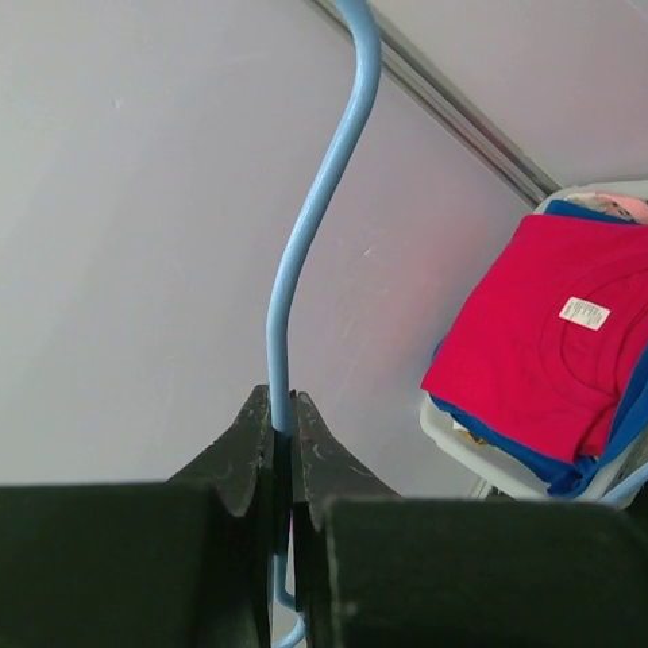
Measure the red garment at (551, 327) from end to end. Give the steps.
Actual size ≈ 25.2 cm
Endpoints: (505, 435), (597, 222)
Size in pixels = sqrt((597 - 505)^2 + (435 - 222)^2) = 232 px
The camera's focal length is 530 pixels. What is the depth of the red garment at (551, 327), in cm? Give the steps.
Distance from the camera = focal length * actual size / size in pixels = 530 * 25.2 / 232 = 57.6 cm
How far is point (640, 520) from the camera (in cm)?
49.5
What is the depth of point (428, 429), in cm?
64.3
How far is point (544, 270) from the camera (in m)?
0.577
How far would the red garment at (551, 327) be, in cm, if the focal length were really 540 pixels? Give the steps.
Distance from the camera = focal length * actual size / size in pixels = 540 * 25.2 / 232 = 58.7 cm
